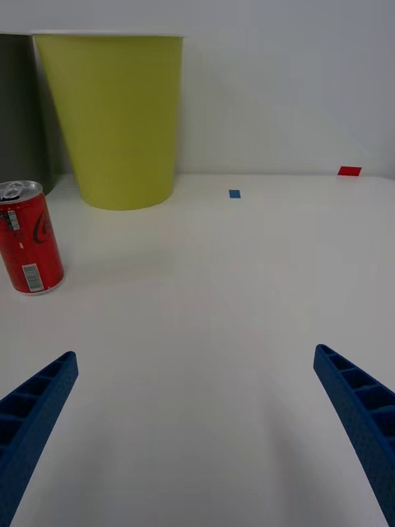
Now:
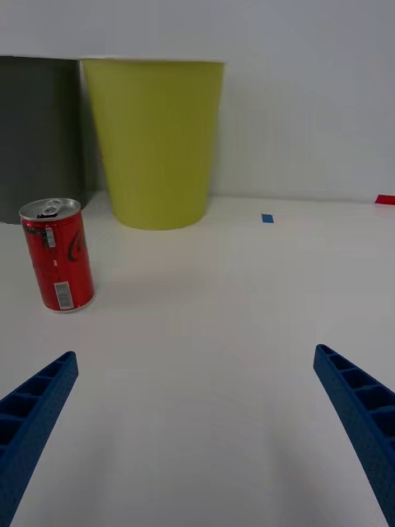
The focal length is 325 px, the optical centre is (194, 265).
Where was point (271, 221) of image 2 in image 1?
[239, 196]
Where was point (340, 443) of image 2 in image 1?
[298, 393]
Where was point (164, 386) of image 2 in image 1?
[136, 356]
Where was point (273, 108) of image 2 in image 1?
[235, 83]
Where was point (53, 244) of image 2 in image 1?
[18, 227]
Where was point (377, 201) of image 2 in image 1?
[339, 173]
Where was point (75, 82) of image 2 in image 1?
[29, 59]
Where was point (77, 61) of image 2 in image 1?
[29, 36]
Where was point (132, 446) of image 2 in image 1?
[106, 412]
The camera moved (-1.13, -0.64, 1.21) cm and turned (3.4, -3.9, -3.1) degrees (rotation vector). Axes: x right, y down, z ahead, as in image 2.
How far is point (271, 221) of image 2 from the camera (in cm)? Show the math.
Match in image 1: (239, 196)
Lens distortion: small
With the camera's turn undone = (239, 196) rotated by (-3.4, 3.9, 3.1) degrees = (264, 218)
Disparity in x = 264 - 271 = -7 px, too small to triangulate
Depth by eye ≈ 54.9 cm
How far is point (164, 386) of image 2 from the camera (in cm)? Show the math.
Match in image 1: (136, 356)
Lens distortion: small
With the camera's turn undone = (136, 356) rotated by (-3.4, 3.9, 3.1) degrees = (152, 373)
Disparity in y = 373 - 386 = -13 px
Pixels from centre = 373 - 265 = 108 px
Depth = (focal length · move down - pixels from centre · move ahead) / disparity = (325 · (-0.64) - 108 · 1.21) / (-13) = (-208 - 130.68) / (-13) = -338.68 / (-13) = 26.1 cm
